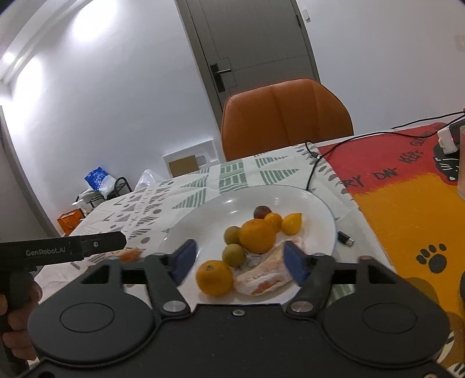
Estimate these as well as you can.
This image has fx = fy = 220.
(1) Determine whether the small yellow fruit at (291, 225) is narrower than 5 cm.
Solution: yes
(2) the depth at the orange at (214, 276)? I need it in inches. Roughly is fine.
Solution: Roughly 8 in from the viewpoint.
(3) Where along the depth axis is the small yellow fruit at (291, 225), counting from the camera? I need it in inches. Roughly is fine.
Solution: Its depth is about 9 in.
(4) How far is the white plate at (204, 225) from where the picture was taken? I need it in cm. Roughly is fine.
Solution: It's 30 cm away.
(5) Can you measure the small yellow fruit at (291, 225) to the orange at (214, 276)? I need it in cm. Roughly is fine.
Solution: Looks like 10 cm.
